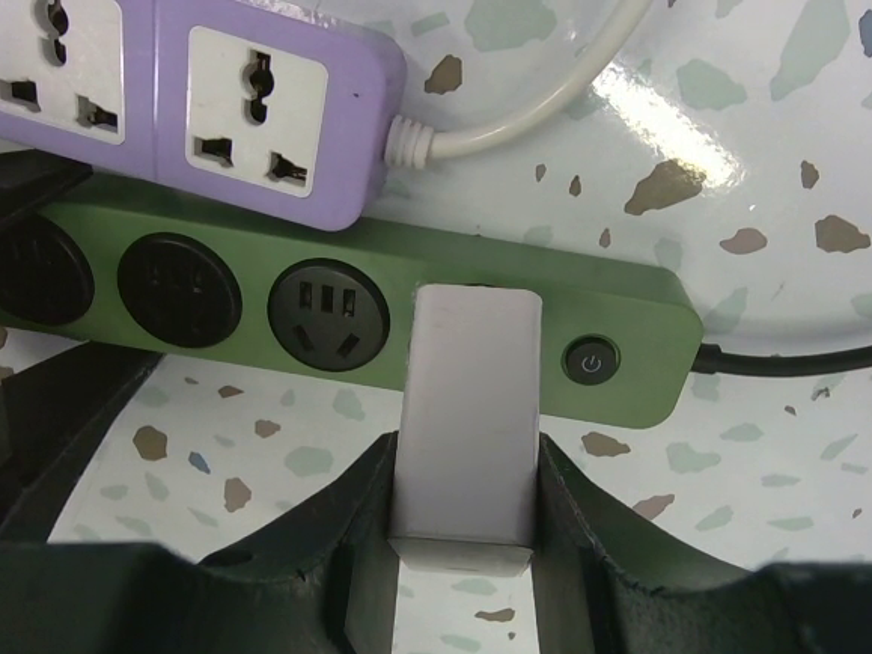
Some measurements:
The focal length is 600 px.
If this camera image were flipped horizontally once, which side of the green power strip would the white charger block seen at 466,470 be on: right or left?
right
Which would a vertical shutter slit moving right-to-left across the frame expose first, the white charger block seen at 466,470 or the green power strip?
the green power strip
